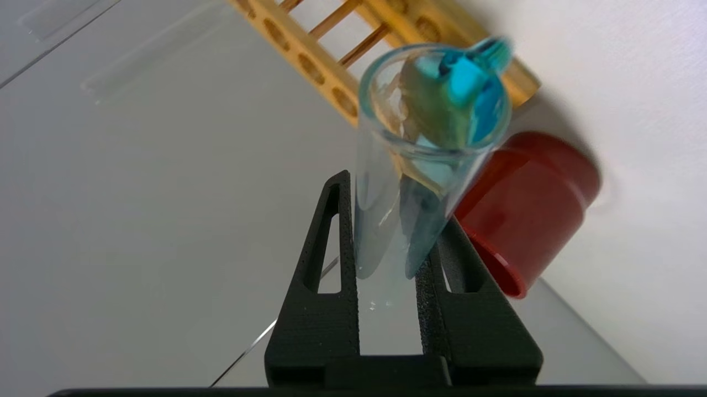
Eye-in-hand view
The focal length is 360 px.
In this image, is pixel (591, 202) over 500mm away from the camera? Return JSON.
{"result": false}
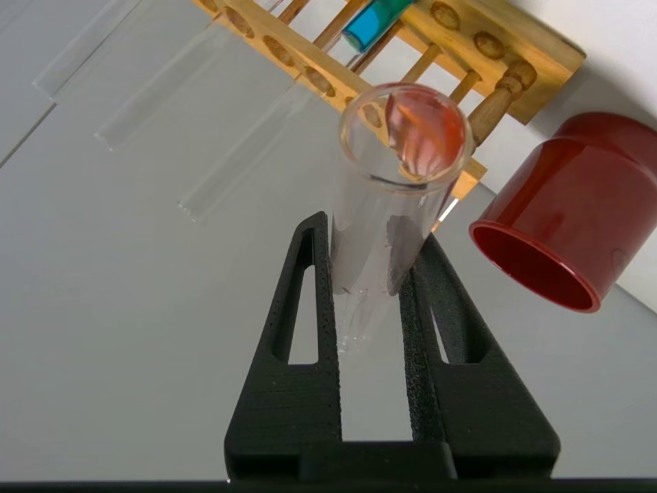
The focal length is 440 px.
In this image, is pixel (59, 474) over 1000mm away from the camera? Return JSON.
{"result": false}
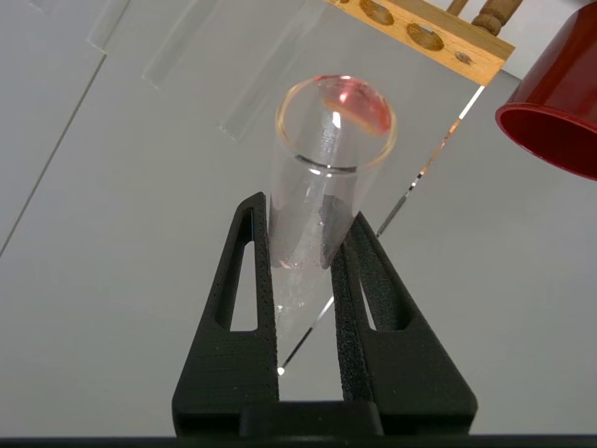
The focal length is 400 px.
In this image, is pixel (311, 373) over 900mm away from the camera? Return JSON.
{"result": false}
